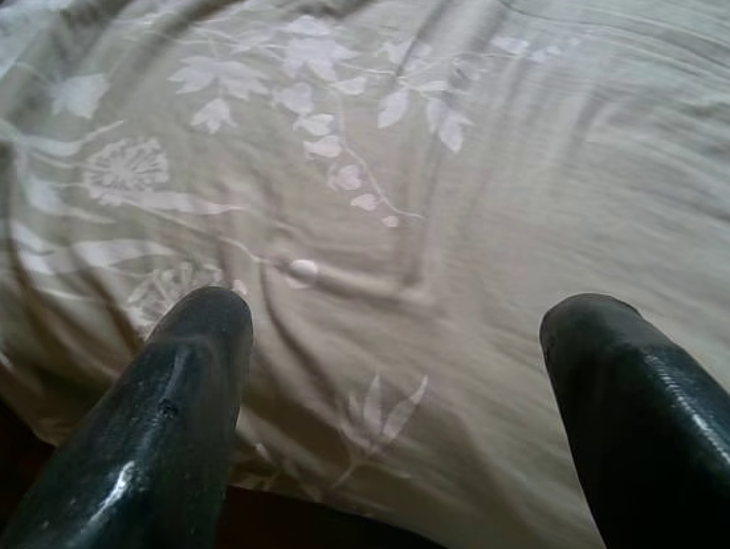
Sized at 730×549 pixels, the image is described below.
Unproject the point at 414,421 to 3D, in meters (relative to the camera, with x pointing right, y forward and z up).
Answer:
(0.027, 0.294, -0.081)

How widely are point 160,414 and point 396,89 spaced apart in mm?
363

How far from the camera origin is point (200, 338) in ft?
0.250

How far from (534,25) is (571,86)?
0.214 feet

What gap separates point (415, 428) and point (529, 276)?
11.4cm

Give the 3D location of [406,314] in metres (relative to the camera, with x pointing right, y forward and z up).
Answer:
(0.024, 0.314, -0.024)

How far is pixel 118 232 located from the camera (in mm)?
341

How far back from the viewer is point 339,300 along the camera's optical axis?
0.319 m

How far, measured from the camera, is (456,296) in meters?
0.319

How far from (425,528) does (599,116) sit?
0.983 ft

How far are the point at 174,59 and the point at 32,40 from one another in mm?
105

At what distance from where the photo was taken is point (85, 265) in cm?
33.3

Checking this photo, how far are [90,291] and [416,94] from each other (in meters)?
0.257

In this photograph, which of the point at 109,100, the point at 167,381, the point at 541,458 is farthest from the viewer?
the point at 109,100

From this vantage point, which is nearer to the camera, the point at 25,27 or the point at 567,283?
the point at 567,283

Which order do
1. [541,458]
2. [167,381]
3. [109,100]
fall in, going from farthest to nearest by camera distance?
[109,100] > [541,458] > [167,381]

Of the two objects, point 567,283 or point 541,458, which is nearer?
point 541,458

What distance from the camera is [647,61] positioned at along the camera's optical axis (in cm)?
40.2

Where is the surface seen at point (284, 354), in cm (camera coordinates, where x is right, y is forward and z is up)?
(-4.7, 30.9, -4.7)

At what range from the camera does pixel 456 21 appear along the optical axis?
417 mm

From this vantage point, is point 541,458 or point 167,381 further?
point 541,458

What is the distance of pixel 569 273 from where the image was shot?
32.4cm

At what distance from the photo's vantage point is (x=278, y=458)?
31.9 cm
